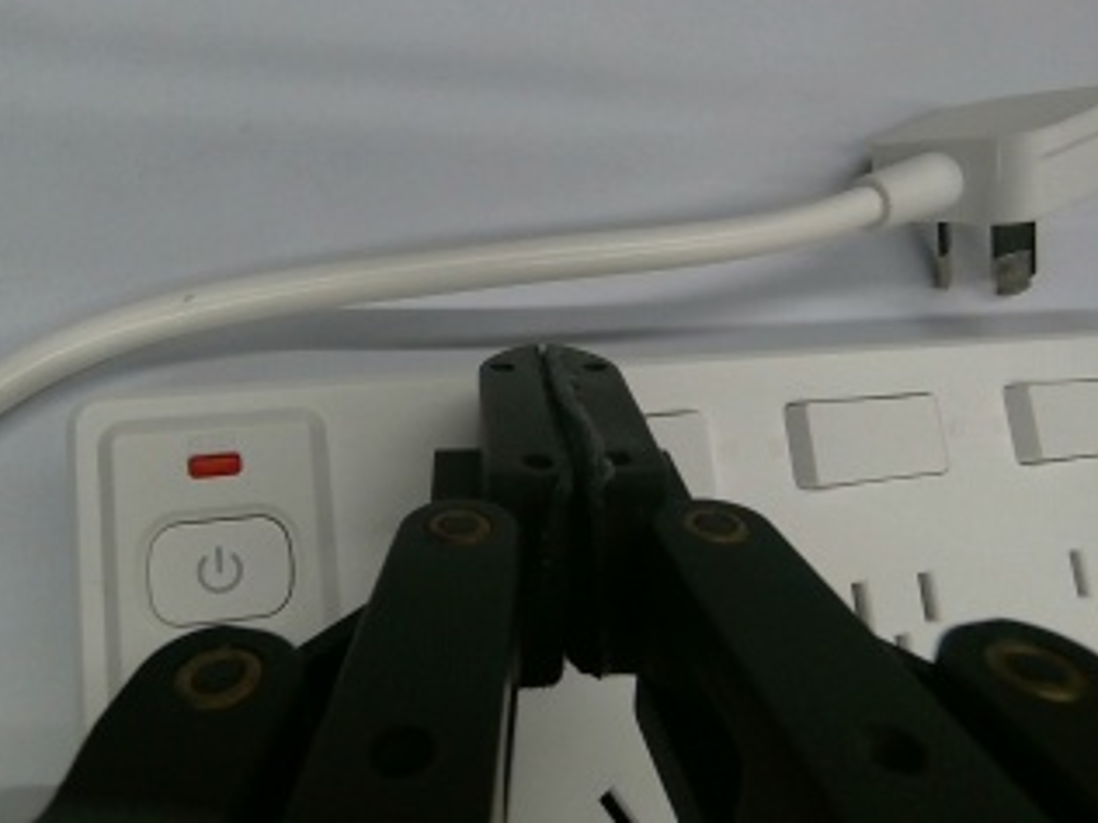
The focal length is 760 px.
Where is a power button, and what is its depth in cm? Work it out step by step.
Position in the image: (220, 571)
Endpoints: (151, 576), (289, 565)
Span in pixels = sqrt((289 - 151)^2 + (576 - 565)^2) = 138 px
Physical span ≈ 1.7 cm
Depth = focal length * physical span / span in pixels = 760 * 1.7 / 138 = 9.4 cm
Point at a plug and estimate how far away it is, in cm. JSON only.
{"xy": [1040, 147], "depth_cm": 12.8}
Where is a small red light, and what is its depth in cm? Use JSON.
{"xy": [210, 467], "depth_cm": 10.0}
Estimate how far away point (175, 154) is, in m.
0.133
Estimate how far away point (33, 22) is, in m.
0.131
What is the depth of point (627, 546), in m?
0.077
